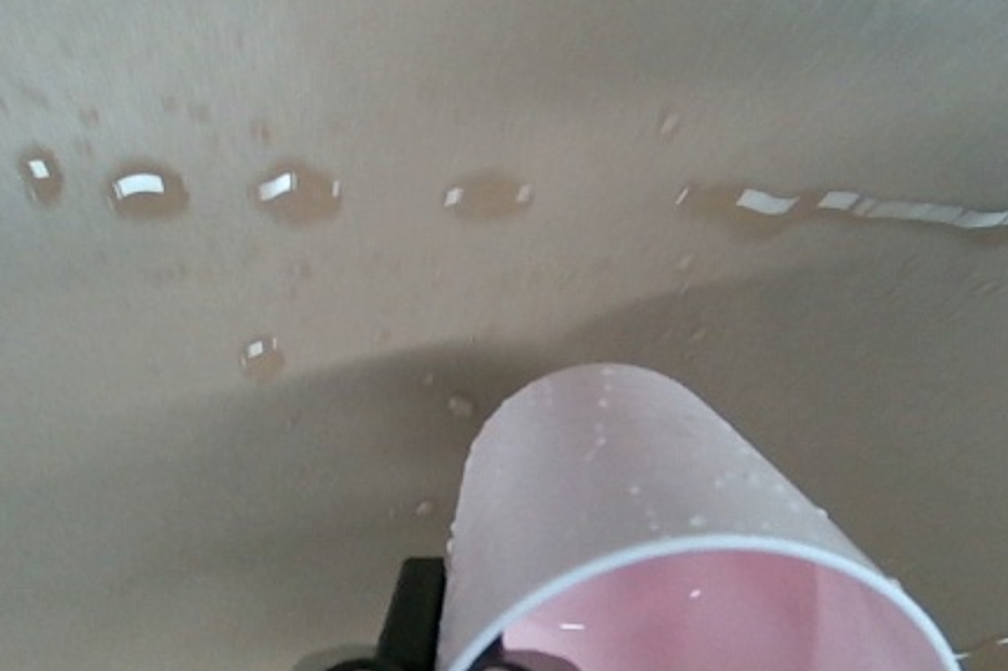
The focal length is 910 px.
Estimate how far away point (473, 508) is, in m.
0.157
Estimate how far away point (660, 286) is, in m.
0.236
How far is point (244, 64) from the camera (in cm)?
21.5
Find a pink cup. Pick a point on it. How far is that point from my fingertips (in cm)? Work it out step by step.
Where the fingertips would meet: pixel (450, 647), depth ≈ 16.4 cm
Pink cup: pixel (632, 545), depth ≈ 10.8 cm
Ahead = object depth - fingertip depth = 10.8 - 16.4 = -5.6 cm
Right of the fingertips ≈ 2.5 cm
Down from the fingertips ≈ -3.3 cm
Straight-line distance = √(ahead² + right² + down²) = √((-5.6)² + 2.5² + (-3.3)²) = 7.0 cm
